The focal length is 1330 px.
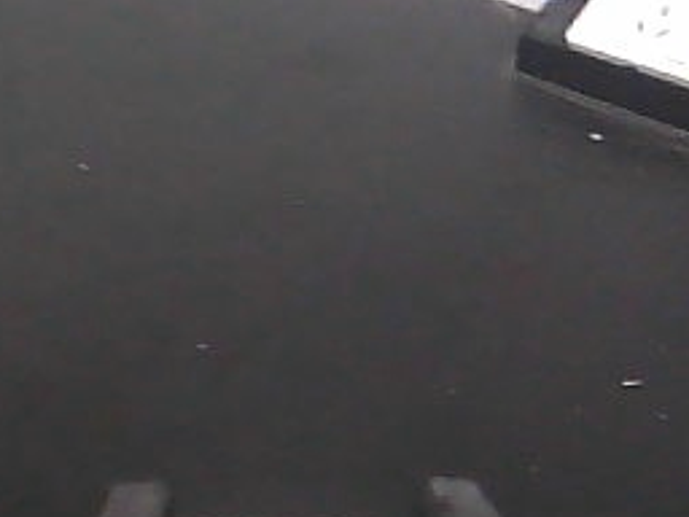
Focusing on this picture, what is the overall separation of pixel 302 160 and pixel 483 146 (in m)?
0.10

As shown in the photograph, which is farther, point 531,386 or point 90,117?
point 90,117

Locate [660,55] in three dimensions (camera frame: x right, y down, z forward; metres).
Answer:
(0.170, -0.110, 0.727)

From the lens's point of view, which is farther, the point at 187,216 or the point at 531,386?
the point at 187,216

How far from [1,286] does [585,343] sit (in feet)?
0.83

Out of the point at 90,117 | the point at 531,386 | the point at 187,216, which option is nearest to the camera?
the point at 531,386

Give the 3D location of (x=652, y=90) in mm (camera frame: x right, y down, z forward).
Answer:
(166, -91, 725)

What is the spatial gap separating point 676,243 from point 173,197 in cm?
24.0

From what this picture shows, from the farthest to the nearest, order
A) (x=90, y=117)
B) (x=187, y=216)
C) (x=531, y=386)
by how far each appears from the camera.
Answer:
(x=90, y=117) > (x=187, y=216) > (x=531, y=386)

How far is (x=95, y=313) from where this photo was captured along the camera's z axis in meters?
0.56

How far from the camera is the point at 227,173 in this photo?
67.0 cm

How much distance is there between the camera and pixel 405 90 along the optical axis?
759mm

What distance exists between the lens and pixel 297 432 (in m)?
0.50

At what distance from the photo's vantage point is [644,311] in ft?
1.91

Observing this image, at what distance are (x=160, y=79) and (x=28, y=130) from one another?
92 mm

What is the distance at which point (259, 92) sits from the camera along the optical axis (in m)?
0.75

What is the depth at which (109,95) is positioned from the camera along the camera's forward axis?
2.427ft

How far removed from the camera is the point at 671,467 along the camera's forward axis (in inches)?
19.59

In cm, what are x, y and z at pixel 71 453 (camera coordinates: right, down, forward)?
(-10.1, 7.2, 48.8)

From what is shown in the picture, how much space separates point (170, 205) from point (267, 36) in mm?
210

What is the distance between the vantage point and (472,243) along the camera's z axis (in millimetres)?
623

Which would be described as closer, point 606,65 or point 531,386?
point 531,386

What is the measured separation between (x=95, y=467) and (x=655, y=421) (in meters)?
0.21
